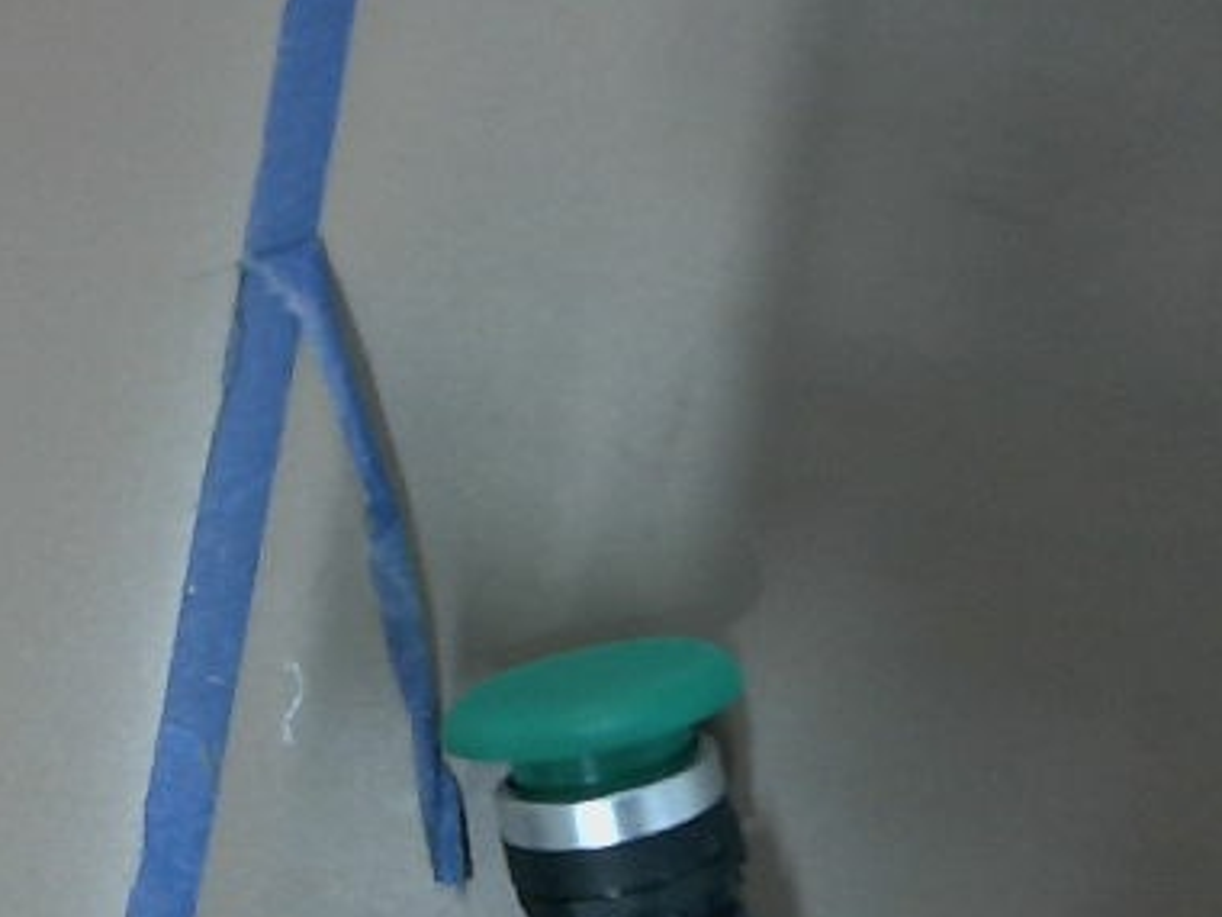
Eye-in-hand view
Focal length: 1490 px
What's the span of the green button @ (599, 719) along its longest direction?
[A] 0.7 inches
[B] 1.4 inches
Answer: [B]
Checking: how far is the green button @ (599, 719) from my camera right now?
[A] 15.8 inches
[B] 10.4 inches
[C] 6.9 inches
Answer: [C]
